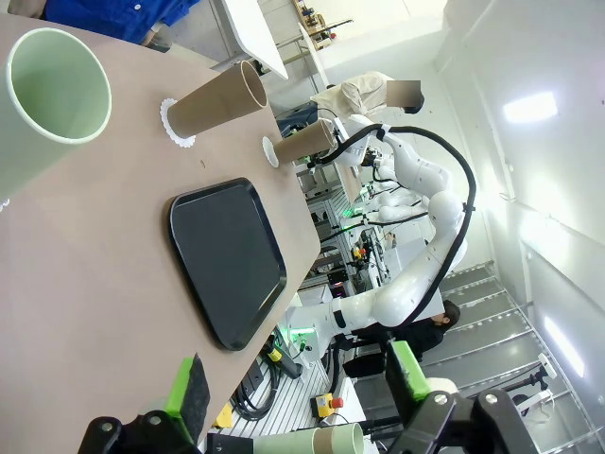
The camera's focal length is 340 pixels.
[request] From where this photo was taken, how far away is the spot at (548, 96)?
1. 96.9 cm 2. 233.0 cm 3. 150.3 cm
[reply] 2
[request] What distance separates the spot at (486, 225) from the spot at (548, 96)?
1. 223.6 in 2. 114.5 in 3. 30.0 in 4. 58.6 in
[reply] 2
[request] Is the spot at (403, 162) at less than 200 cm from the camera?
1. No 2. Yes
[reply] 2
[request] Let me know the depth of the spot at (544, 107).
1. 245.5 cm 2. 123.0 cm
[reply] 1
